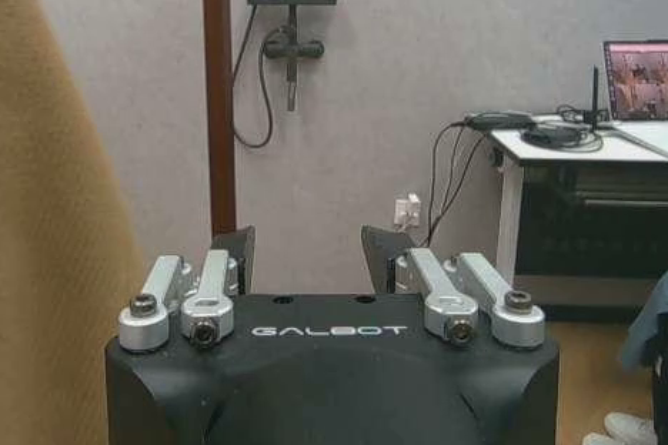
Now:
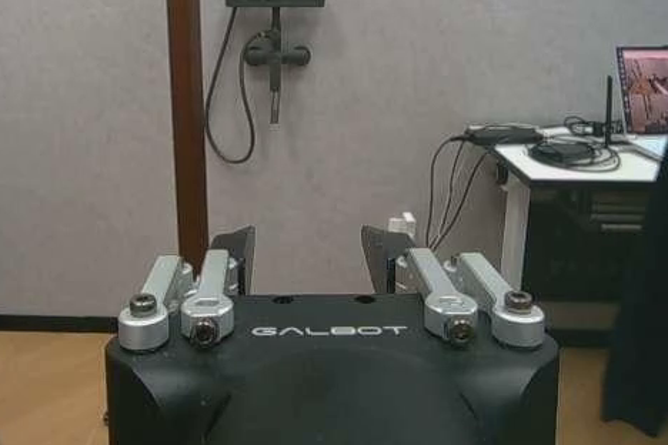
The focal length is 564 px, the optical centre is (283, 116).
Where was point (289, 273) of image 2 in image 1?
[303, 249]
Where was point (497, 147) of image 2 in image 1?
[493, 132]
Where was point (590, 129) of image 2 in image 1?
[580, 117]
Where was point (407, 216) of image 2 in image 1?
[412, 196]
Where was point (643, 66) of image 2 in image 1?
[628, 58]
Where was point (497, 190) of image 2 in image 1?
[494, 172]
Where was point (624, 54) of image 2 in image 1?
[610, 48]
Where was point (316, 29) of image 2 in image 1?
[329, 25]
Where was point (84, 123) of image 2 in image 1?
[117, 110]
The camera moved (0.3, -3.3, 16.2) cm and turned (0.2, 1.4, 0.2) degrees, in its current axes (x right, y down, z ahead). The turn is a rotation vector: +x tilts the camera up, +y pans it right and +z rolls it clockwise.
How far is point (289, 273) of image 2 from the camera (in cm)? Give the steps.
Match in image 1: (303, 249)
Lens distortion: small
Corrected for the turn = (303, 249) rotated by (-0.2, -1.4, -0.2) degrees = (290, 251)
Shift in y = 251 − 273 = -22 px
Pixels from centre = 251 − 116 = 135 px
Depth = (focal length × move down − pixels from centre × move ahead) ÷ shift = (564 × (-3.3) − 135 × 16.2) ÷ (-22) = (-1861.2 − 2187) ÷ (-22) = -4048.2 ÷ (-22) = 184.0 cm
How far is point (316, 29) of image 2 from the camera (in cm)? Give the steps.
Match in image 1: (329, 25)
Lens distortion: small
Corrected for the turn = (329, 25) rotated by (-0.2, -1.4, -0.2) degrees = (315, 27)
Shift in y = 27 − 29 = -2 px, too small to triangulate
Depth by eye ≈ 168.7 cm
